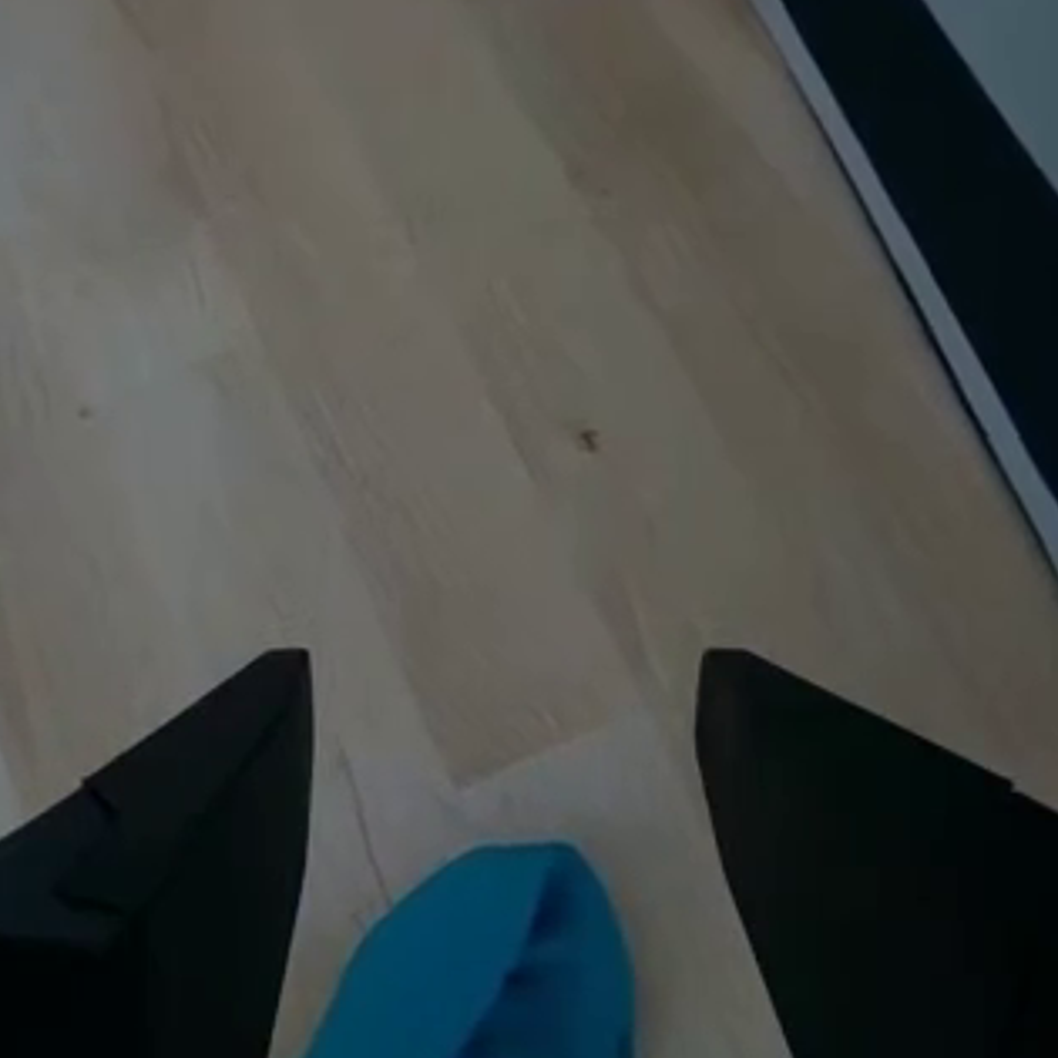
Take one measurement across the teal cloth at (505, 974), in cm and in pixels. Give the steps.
Actual span ≈ 5.2 cm
Endpoints: (344, 974), (633, 974)
Apparent span = 633 − 344 = 289 px
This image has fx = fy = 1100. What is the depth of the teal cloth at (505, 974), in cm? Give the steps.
Distance from the camera = focal length × actual span ÷ apparent span = 1100 × 5.2 ÷ 289 = 19.8 cm
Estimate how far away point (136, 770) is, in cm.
7.7
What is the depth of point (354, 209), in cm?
27.9
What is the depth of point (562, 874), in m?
0.198
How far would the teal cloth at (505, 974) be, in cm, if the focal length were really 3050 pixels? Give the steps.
Distance from the camera = focal length × actual span ÷ apparent span = 3050 × 5.2 ÷ 289 = 54.9 cm
